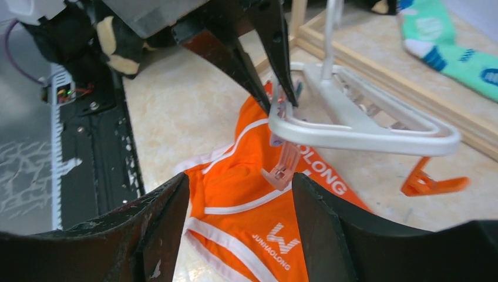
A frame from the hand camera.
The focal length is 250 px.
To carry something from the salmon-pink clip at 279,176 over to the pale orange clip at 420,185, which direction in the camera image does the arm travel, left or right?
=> Right.
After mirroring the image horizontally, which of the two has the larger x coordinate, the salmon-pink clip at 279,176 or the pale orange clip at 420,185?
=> The salmon-pink clip.
